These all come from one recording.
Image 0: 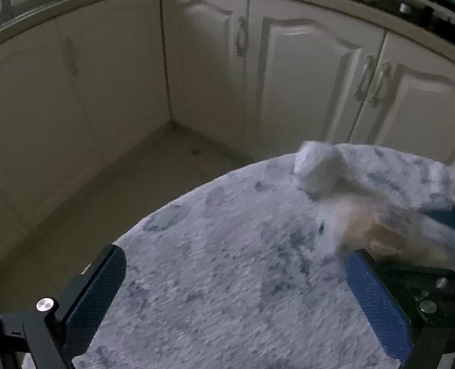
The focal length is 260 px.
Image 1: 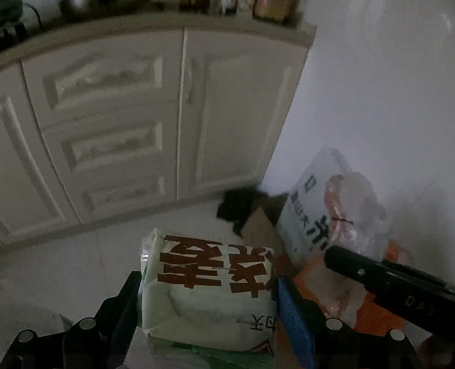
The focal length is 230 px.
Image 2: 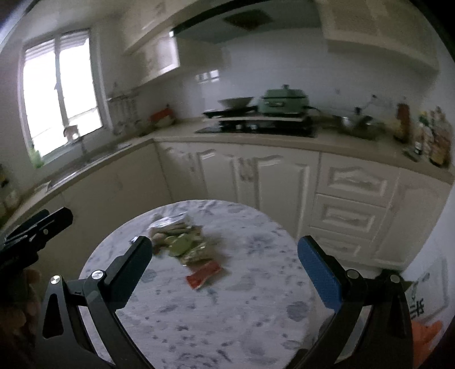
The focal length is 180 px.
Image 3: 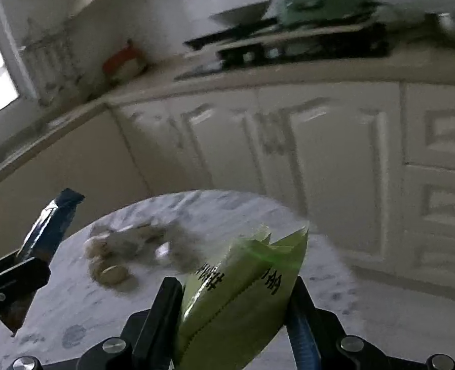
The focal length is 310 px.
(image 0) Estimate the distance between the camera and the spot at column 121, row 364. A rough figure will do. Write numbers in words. one hundred twenty-nine millimetres
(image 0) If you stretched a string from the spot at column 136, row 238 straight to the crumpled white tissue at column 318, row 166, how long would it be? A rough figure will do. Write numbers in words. one hundred forty-eight millimetres
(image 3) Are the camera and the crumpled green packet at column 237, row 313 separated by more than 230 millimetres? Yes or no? no
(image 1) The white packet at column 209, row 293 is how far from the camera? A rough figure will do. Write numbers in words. ninety-one millimetres
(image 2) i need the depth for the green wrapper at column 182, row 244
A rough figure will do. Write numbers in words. three hundred seventy-one millimetres
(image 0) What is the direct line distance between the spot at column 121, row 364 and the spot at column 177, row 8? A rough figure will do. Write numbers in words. one thousand thirty-three millimetres
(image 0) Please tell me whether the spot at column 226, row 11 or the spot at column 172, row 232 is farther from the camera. the spot at column 226, row 11
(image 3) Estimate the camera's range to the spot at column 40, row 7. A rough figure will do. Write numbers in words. one thousand four hundred thirty-nine millimetres
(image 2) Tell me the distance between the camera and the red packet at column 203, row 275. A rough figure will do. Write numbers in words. three hundred seventeen millimetres
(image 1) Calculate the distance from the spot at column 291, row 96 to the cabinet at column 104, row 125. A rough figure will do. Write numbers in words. six hundred millimetres
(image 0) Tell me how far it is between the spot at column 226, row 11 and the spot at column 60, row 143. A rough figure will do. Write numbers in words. seven hundred thirty millimetres
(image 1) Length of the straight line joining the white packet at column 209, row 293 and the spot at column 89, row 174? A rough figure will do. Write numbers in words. six hundred eighty-eight millimetres
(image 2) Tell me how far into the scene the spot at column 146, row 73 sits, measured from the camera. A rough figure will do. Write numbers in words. one thousand three hundred eighty-three millimetres
